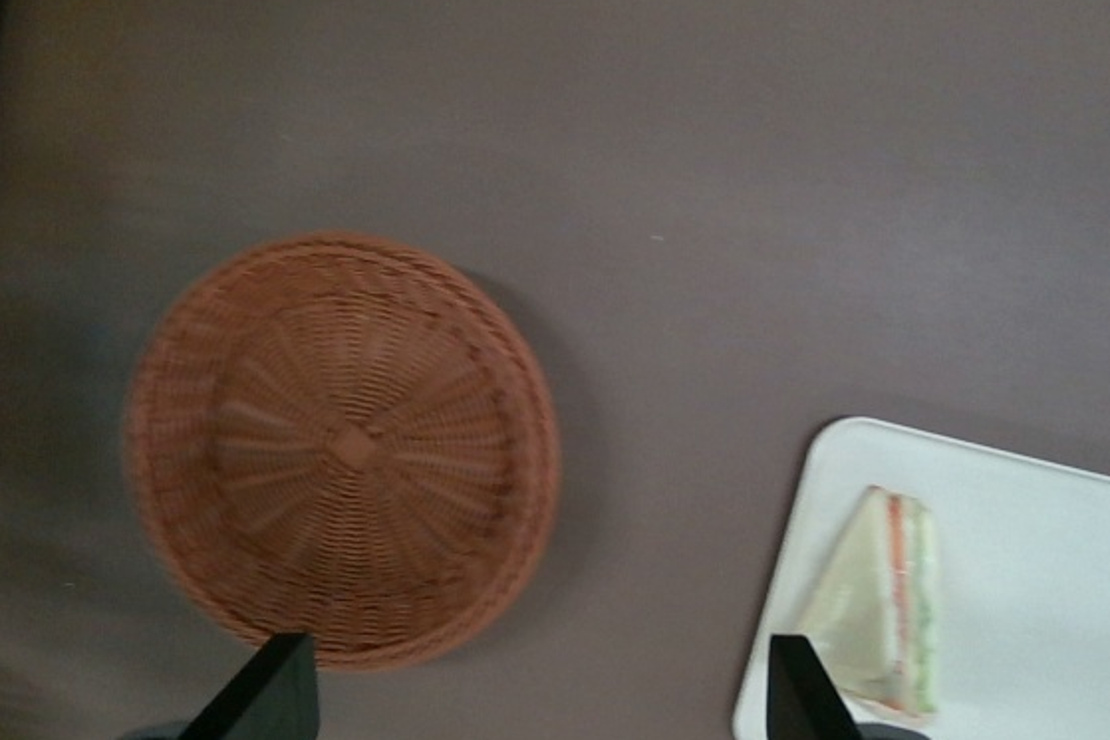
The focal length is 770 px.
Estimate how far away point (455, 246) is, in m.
0.537
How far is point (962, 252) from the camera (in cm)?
51.8
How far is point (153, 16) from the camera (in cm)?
53.1
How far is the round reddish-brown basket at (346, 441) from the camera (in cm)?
50.6
